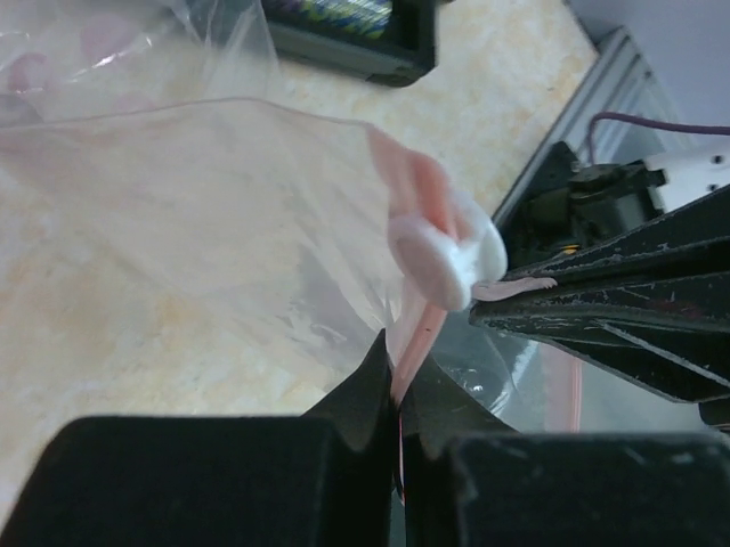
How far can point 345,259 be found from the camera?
1.253 feet

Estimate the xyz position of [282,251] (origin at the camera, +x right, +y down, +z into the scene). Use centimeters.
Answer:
(-6.3, -1.7, 38.9)

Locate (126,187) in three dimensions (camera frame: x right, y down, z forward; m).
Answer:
(-0.166, -0.060, 0.354)

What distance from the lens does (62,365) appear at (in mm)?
333

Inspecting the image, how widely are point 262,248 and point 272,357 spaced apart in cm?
8.6

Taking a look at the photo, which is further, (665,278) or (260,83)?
(260,83)

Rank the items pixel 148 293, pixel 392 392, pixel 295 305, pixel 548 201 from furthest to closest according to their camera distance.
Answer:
pixel 548 201
pixel 295 305
pixel 148 293
pixel 392 392

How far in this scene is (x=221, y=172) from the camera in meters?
0.379

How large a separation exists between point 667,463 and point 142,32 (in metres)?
0.421

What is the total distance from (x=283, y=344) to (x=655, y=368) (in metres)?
0.294

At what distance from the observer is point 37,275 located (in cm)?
32.9

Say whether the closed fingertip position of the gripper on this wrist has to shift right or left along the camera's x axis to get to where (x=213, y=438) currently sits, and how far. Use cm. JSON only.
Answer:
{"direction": "left", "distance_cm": 2.1}

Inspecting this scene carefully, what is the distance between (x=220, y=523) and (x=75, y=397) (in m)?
0.360

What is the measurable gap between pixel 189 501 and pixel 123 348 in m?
0.355

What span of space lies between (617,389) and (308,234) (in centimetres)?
44.5

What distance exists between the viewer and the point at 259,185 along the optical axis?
38.7cm

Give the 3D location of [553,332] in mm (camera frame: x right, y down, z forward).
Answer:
(60, 19, 153)

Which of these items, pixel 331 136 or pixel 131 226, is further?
pixel 331 136

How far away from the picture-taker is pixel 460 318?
47.8 centimetres

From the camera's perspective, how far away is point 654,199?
0.391 m

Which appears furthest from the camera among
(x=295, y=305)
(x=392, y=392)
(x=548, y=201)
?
(x=548, y=201)

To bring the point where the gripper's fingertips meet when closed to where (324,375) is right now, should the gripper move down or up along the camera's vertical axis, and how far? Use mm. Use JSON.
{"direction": "down", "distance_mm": 66}

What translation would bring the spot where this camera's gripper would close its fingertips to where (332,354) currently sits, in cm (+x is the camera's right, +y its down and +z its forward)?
(-3.7, 4.7, 25.5)

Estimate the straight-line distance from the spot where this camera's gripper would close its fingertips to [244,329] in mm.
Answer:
262

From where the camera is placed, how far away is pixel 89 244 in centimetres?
34.3

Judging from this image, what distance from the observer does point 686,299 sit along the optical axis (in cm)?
11.5
